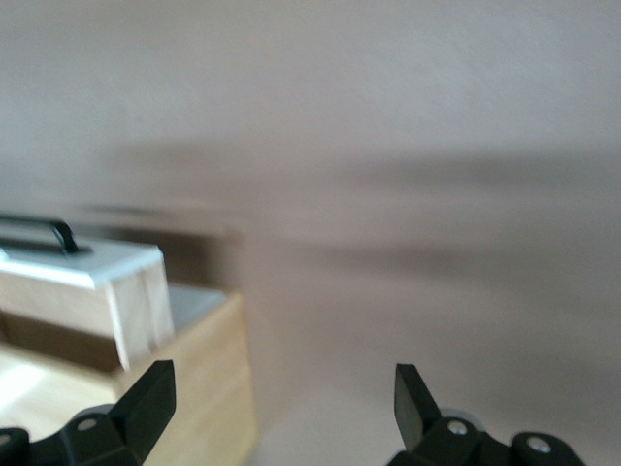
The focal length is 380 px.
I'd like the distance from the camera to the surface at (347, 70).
About 366 millimetres.

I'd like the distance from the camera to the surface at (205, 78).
About 431 millimetres.

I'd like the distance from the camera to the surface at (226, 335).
About 480 millimetres.

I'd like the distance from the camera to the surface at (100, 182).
About 548 millimetres.

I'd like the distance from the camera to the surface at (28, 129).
About 575 millimetres.

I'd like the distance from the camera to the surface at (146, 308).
About 373 millimetres.

